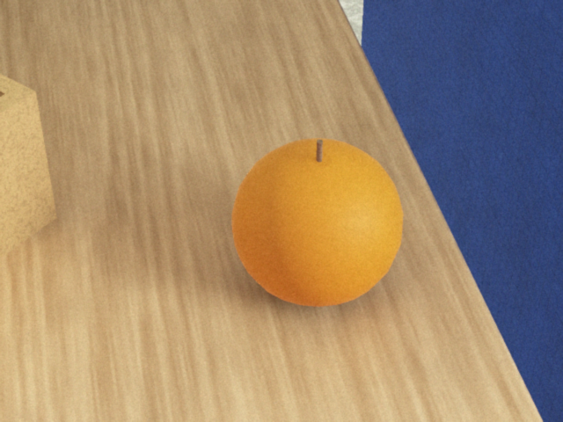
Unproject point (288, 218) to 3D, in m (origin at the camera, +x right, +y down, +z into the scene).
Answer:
(0.003, 0.003, 0.475)

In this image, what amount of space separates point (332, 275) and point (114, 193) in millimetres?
148

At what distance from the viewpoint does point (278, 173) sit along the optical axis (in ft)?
1.591

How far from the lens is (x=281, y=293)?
1.619 ft

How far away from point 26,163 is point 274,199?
0.126 meters

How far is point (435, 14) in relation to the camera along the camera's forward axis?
4.270ft

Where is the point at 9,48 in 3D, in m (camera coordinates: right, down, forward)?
(-0.160, -0.096, 0.678)

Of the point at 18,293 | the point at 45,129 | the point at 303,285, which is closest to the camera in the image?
the point at 303,285

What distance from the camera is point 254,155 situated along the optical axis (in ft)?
1.975

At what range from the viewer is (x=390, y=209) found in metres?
0.488

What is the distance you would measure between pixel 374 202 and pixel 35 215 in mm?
171

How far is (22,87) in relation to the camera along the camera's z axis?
51.7 centimetres

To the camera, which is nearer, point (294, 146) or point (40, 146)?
point (294, 146)

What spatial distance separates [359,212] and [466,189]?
81.7 cm

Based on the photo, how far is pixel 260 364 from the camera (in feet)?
1.616

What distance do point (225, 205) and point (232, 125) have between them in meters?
0.066

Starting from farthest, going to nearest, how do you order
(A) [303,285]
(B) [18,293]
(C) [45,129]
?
(C) [45,129]
(B) [18,293]
(A) [303,285]

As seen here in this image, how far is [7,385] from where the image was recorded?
483mm

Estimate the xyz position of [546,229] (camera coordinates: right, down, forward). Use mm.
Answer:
(245, 17, 1063)

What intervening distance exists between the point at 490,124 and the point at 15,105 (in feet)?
2.438

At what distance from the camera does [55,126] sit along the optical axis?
2.037 ft

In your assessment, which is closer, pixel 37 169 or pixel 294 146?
pixel 294 146
